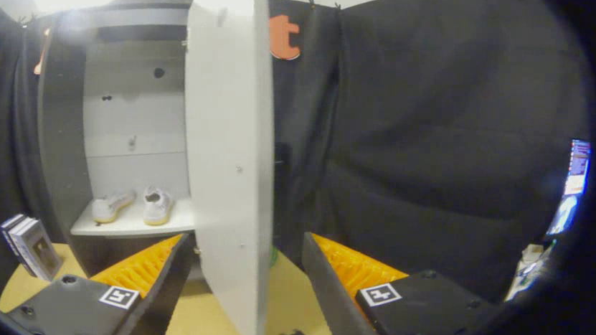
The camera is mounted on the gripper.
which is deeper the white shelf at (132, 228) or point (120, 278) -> The white shelf at (132, 228) is further.
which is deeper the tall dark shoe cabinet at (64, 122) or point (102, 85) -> Point (102, 85) is further.
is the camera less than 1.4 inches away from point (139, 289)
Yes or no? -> no
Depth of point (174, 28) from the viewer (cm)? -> 46.2 centimetres, roughly.
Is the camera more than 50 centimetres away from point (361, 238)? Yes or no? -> yes
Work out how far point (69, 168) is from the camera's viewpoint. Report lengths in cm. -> That's 40.4 centimetres.
